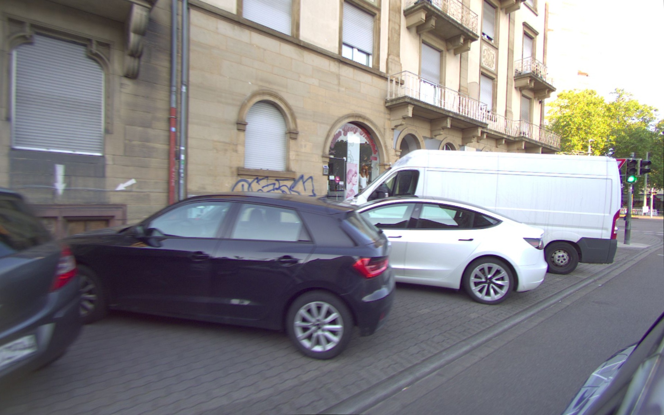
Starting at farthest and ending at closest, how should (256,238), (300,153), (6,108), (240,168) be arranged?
(300,153) → (240,168) → (6,108) → (256,238)

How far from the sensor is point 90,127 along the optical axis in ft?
23.0

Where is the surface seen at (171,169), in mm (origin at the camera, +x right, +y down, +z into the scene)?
(-3526, -738, 7756)

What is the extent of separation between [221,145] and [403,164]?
4.47m

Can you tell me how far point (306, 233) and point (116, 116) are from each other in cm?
603

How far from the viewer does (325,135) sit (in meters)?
10.7

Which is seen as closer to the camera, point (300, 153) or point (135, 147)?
point (135, 147)

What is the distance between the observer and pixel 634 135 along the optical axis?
173ft

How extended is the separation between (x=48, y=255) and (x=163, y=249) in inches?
42.8

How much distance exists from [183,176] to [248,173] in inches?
65.3

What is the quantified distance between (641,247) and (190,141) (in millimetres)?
13993

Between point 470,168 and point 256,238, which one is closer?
point 256,238

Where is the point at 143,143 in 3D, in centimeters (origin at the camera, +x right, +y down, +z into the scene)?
(-398, -126, 743)

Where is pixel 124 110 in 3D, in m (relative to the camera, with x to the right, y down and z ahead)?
(-4.27, -1.88, 7.22)

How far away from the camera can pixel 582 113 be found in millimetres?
55245

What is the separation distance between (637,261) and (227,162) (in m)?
10.7

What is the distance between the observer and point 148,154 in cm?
752

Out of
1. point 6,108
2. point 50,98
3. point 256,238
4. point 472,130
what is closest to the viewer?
point 256,238

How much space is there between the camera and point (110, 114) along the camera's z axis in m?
7.08

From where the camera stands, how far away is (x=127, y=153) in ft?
23.8

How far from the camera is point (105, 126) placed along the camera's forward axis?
711cm

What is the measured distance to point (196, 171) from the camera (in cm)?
820

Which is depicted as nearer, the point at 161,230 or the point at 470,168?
the point at 161,230
